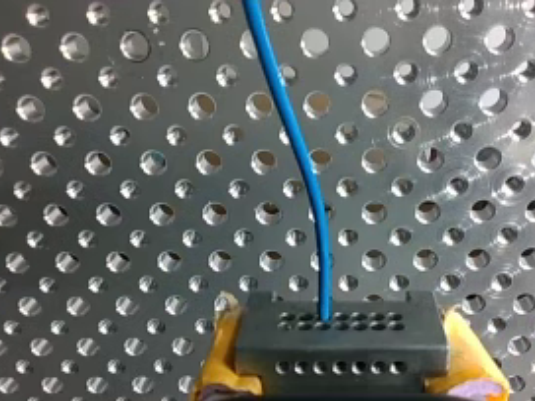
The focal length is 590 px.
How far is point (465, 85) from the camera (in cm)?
20.1
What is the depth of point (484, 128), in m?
0.208
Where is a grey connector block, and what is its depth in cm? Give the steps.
Location: (370, 352)
Endpoints: (236, 345), (445, 342)
Apparent size = √((445 - 236)² + (345 - 342)²) = 209 px
Physical size ≈ 4.1 cm
Depth = focal length × physical size / apparent size = 590 × 4.1 / 209 = 11.6 cm
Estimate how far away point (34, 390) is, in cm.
26.3
